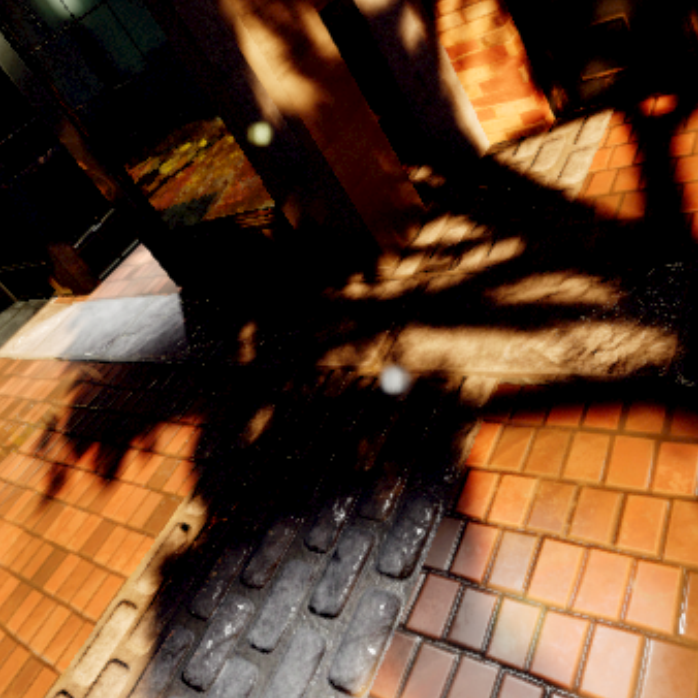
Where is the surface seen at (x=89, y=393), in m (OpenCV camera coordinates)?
(-1.72, 0.26, 4.40)

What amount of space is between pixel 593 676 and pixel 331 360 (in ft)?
5.79

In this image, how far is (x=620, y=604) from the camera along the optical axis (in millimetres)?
1872

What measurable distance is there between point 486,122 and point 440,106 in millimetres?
328

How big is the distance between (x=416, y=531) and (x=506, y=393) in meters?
0.62

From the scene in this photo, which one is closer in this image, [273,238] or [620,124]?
[620,124]

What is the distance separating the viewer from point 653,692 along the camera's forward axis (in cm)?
171

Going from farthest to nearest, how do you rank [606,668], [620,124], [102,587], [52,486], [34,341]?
1. [34,341]
2. [52,486]
3. [620,124]
4. [102,587]
5. [606,668]

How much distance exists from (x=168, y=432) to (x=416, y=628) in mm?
1899

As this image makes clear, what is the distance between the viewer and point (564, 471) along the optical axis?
222cm

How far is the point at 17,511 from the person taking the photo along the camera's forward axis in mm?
3769

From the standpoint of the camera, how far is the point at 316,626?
2.26 metres

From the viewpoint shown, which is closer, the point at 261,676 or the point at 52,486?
the point at 261,676

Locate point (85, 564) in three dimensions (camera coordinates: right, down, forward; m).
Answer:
(-1.19, 0.94, 3.12)

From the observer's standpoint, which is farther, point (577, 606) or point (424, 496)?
point (424, 496)

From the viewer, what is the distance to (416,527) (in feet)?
7.62

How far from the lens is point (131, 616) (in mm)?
2708

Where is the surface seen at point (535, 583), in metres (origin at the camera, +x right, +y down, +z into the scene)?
(0.52, 0.63, 2.02)

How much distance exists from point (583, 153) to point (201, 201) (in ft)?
7.54

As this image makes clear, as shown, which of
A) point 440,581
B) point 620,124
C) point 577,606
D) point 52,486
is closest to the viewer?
point 577,606

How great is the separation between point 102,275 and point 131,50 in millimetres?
3047

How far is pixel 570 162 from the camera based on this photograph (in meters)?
3.43

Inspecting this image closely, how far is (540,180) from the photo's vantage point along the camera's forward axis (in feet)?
11.3
